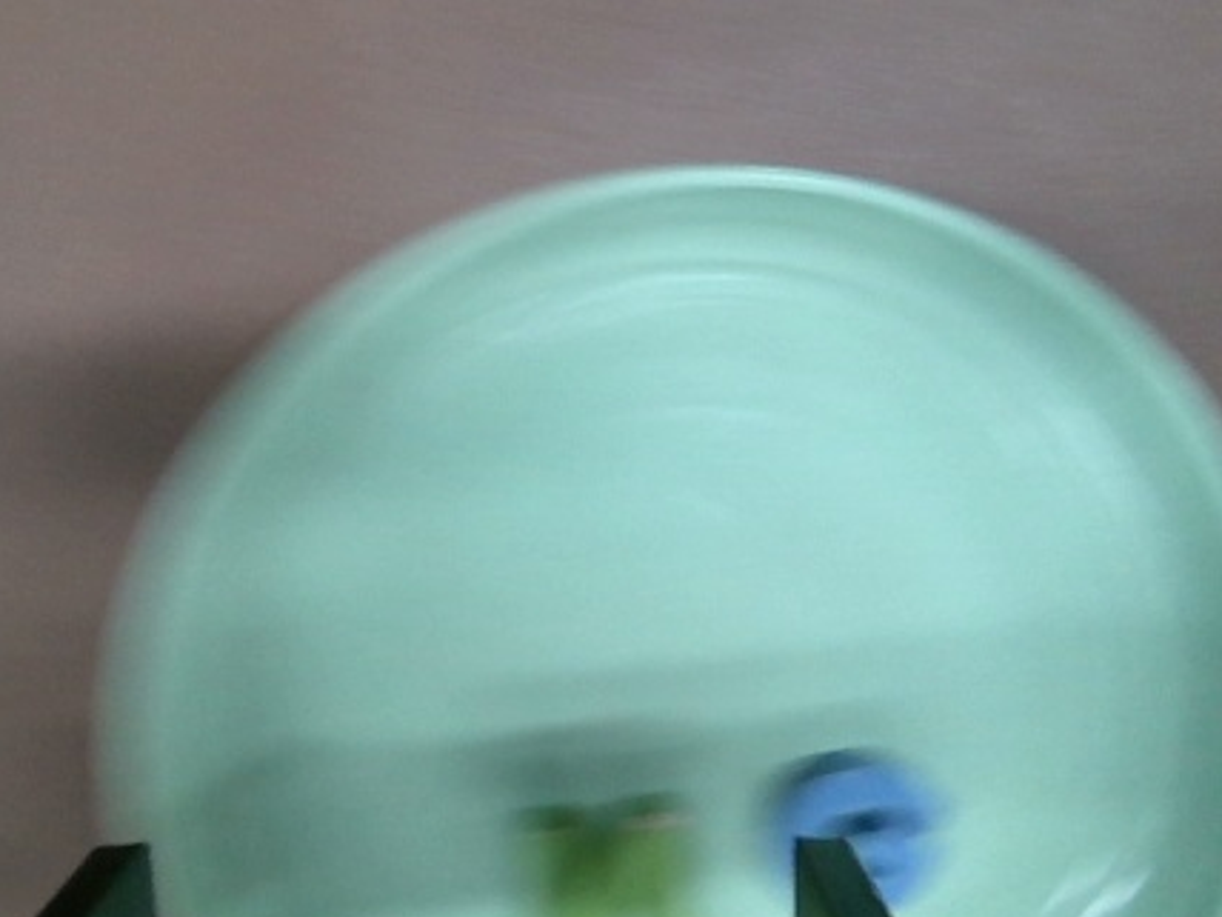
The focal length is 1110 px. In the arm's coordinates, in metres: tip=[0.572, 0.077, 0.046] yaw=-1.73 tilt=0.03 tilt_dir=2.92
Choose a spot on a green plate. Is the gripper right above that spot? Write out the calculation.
Green plate: at (675, 481)
Where the gripper would land: (487, 739)
Gap right in the image ~ 0.035 m
Gap up in the image ~ 0.049 m
Image right, in the arm's axes = (cos(yaw), sin(yaw)) = (cos(-1.73), sin(-1.73)) = (-0.159, -0.987)
Image up, in the arm's axes = (-sin(yaw), cos(yaw)) = (0.987, -0.159)
Move = gap right * image right + gap up * image up = 0.035 * (-0.159, -0.987) + 0.049 * (0.987, -0.159) = (0.043, -0.042) m
Target = tip + move = (0.572, 0.077) + (0.043, -0.042) = (0.615, 0.035) m
Distance to move = sqrt(0.043**2 + (-0.042)**2) = 0.060 m
Lined up (within 0.02 m)? 0.060 >= 0.02, so no
